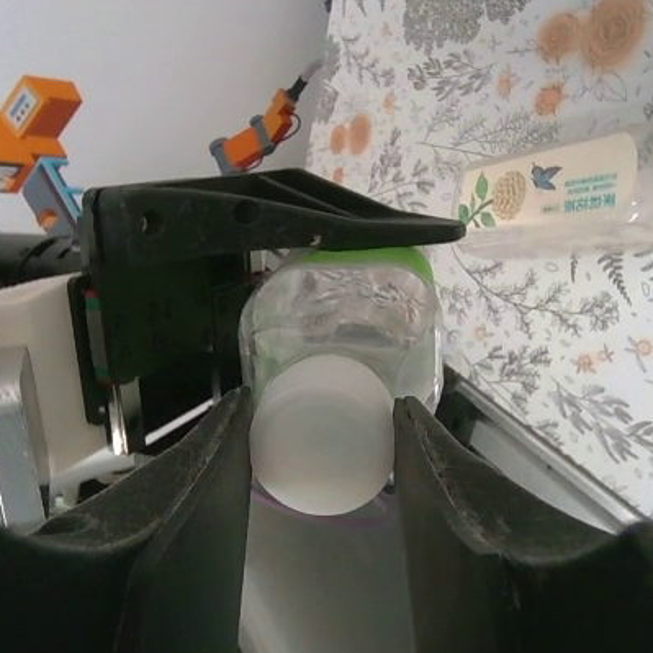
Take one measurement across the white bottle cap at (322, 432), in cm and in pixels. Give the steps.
True size ≈ 3.6 cm
Edge pixels: (322, 354), (322, 516)
Size in pixels = 516 - 354 = 162 px
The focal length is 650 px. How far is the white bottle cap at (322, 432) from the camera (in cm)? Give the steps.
Depth = focal length · true size / size in pixels = 650 · 3.6 / 162 = 14.4 cm
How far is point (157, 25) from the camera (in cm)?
65.7
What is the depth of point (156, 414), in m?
0.218
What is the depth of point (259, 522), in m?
0.872
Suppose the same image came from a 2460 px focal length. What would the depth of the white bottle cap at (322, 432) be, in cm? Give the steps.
Depth = focal length · true size / size in pixels = 2460 · 3.6 / 162 = 54.7 cm
